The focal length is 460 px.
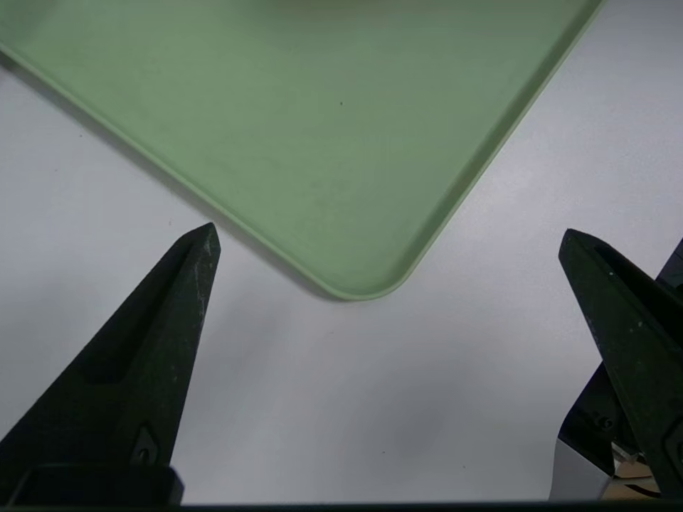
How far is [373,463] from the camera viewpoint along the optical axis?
0.865 ft

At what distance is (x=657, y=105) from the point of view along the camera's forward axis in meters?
0.290

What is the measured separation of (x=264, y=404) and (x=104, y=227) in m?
0.127

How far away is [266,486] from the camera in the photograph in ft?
0.834

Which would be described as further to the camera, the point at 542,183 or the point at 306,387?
the point at 542,183

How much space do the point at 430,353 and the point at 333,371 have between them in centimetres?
5.8

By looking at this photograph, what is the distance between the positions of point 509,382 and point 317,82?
20.9 centimetres

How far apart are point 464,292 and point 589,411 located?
9.25 inches

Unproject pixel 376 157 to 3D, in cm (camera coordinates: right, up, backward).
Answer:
(2.0, 5.6, -25.9)

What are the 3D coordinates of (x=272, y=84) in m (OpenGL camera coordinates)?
(-0.037, 0.093, -0.250)

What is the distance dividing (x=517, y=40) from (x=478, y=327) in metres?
0.174

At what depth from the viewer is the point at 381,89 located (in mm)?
259

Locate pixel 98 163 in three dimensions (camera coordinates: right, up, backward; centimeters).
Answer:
(-12.5, 4.8, -24.0)

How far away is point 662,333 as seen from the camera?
83 millimetres

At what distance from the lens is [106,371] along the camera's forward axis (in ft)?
0.255

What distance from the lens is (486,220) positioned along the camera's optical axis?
273mm

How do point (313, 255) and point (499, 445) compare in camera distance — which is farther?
point (499, 445)

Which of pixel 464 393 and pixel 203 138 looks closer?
pixel 203 138

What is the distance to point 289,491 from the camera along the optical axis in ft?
0.841

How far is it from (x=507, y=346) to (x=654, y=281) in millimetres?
192

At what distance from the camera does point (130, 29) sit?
0.239 metres
